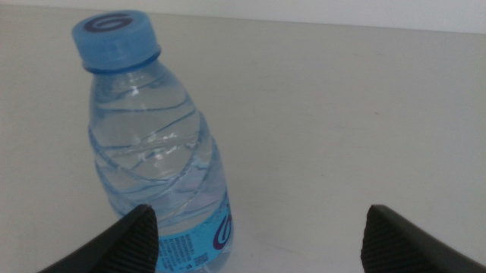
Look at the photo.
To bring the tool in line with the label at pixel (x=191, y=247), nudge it left.
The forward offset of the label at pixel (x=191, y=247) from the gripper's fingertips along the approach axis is 0.051 metres.
